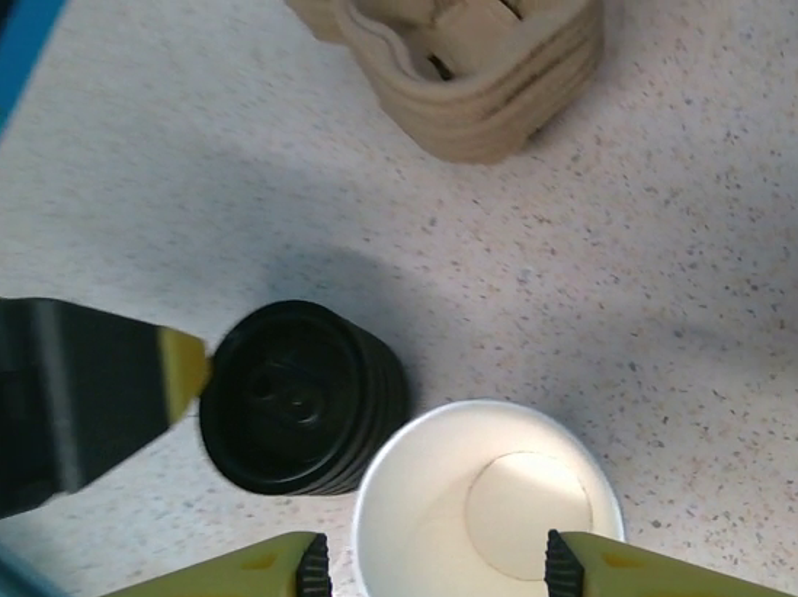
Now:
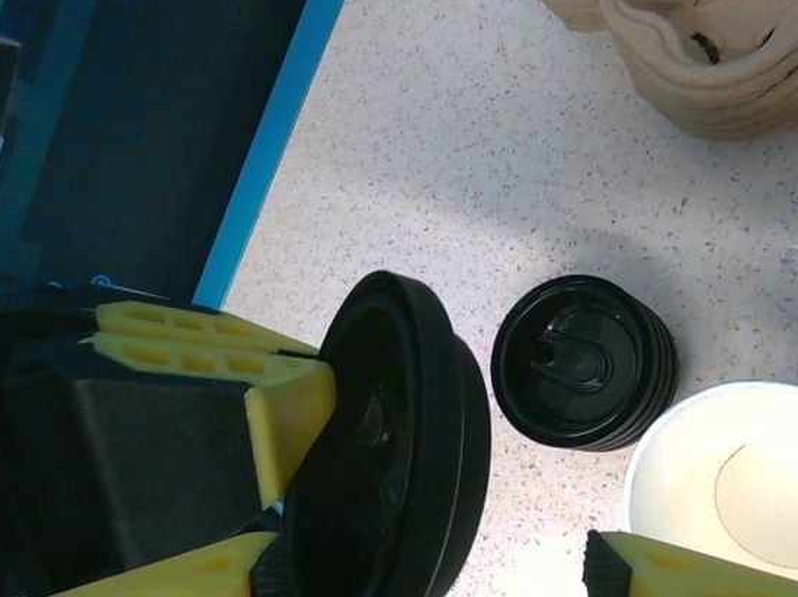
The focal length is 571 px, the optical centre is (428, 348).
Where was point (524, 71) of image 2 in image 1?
[278, 80]
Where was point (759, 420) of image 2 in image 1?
[495, 438]
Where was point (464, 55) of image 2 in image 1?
[216, 57]
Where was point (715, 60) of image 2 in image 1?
[445, 80]
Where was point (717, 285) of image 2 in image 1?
[463, 304]
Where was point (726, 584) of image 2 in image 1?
on the gripper
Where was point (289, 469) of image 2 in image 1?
moved
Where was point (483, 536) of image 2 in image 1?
hidden
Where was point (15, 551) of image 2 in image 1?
moved
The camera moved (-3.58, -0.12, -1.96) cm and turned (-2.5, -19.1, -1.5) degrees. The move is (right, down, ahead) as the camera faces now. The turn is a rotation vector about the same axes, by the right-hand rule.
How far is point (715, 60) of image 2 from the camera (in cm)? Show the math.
Match in image 1: (445, 80)
Lens distortion: small
Corrected for the turn = (445, 80) rotated by (2.5, 19.1, 1.5) degrees = (656, 31)
Parallax in x = 656 - 715 = -59 px
Pixels from centre = 656 - 428 = 228 px
Depth = (focal length * move right - pixels from centre * move ahead) / parallax = (571 * (-3.58) - 228 * (-1.96)) / (-59) = (-2044.18 - (-446.88)) / (-59) = -1597.3 / (-59) = 27.1 cm
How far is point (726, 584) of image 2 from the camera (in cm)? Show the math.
Match in image 1: it moves with the camera, so can't triangulate
Estimated depth: about 7.0 cm
